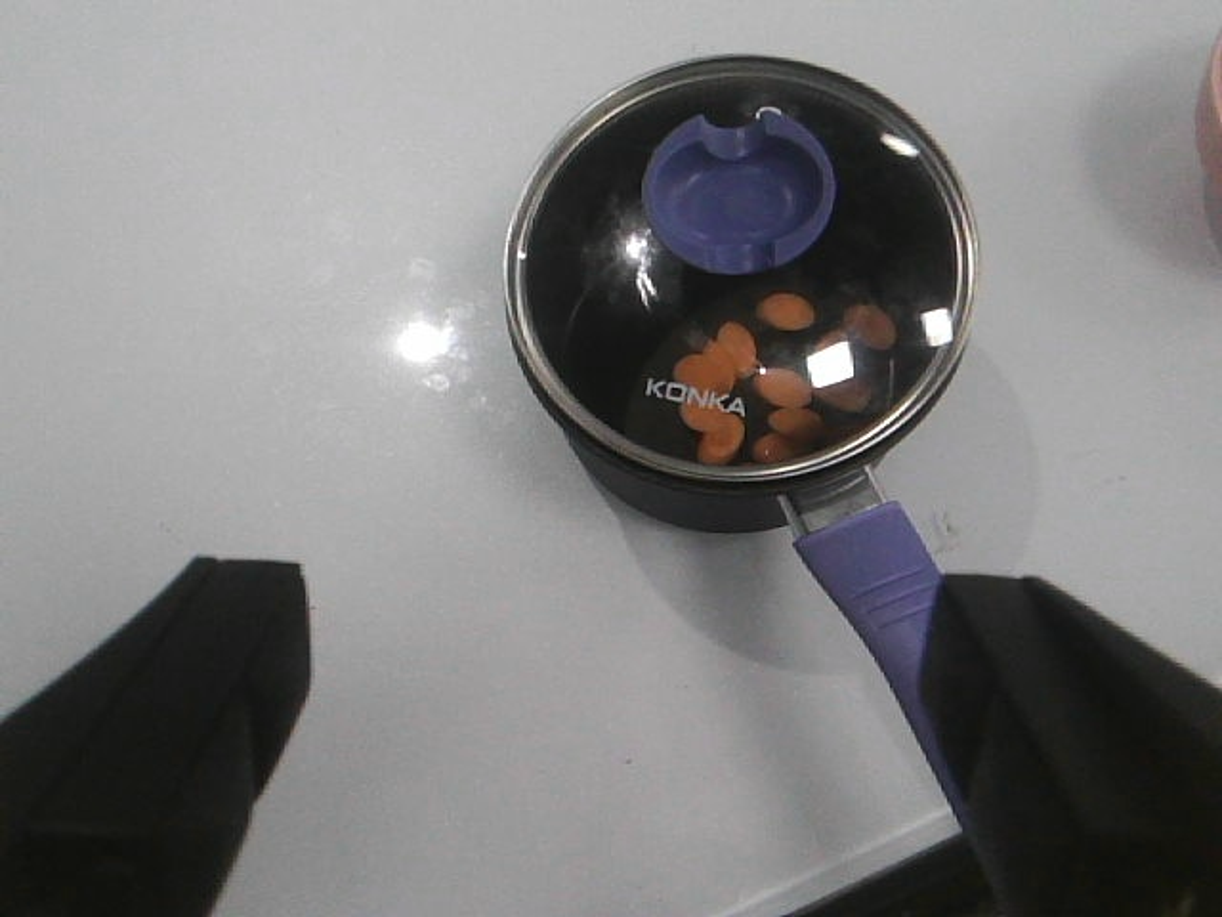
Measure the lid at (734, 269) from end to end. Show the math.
Physical size ≈ 17.1 cm
Endpoints: (506, 269), (972, 269)
Apparent size = 972 - 506 = 466 px
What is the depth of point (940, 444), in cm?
40.9
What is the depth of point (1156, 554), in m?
0.383
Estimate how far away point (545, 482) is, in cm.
42.0
